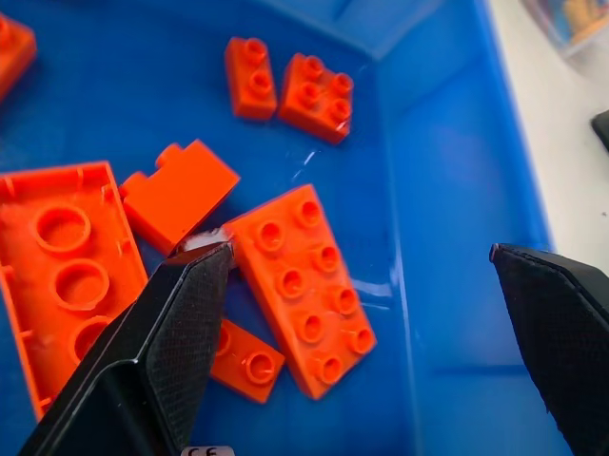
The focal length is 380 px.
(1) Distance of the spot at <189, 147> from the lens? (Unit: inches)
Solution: It's roughly 4.7 inches from the lens.
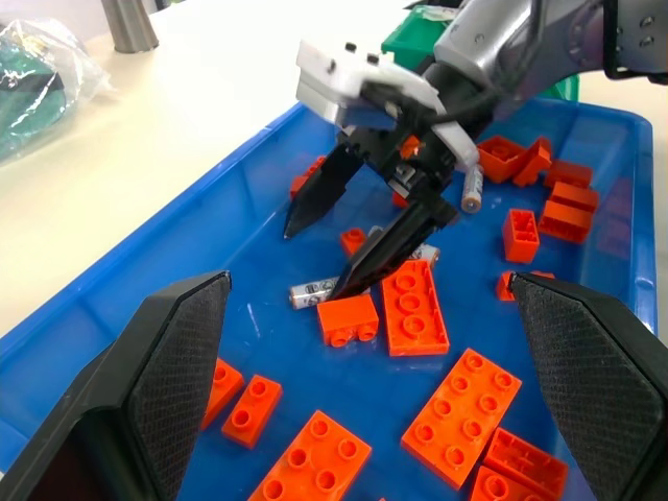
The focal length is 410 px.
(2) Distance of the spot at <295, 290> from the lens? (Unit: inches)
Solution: It's roughly 9.0 inches from the lens.
